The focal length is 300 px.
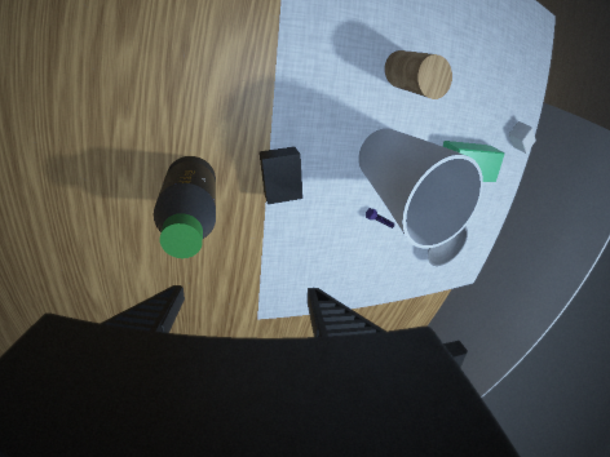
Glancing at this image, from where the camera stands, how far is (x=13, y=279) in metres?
0.272

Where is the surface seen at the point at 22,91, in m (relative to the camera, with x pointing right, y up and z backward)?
(-0.264, 0.124, -0.168)

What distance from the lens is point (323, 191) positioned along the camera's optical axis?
32.1 centimetres

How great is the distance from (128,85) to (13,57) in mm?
134

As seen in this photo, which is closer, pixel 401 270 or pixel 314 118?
pixel 314 118

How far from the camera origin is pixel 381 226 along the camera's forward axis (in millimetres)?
373

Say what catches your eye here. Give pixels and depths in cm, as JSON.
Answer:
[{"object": "bolt", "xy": [379, 217], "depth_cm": 35.0}, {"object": "cup", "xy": [436, 195], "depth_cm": 27.9}, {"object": "bottle", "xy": [186, 207], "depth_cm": 19.8}, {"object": "block", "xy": [281, 174], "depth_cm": 27.2}, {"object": "bowl", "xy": [447, 249], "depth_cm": 43.2}, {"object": "cylinder", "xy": [419, 72], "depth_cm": 21.3}]

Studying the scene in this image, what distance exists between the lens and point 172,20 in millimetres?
186

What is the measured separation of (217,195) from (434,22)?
29.6 cm

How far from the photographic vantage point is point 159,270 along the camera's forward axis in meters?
0.323

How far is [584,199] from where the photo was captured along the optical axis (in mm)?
431

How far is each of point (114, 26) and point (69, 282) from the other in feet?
1.026

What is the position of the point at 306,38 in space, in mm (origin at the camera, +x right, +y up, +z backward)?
(6, 167, -226)

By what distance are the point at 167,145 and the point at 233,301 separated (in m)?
0.221

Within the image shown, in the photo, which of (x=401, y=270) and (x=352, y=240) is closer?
(x=352, y=240)

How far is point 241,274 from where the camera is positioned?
1.170 ft

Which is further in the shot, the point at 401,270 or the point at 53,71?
the point at 401,270

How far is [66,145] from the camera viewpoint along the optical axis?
0.702ft
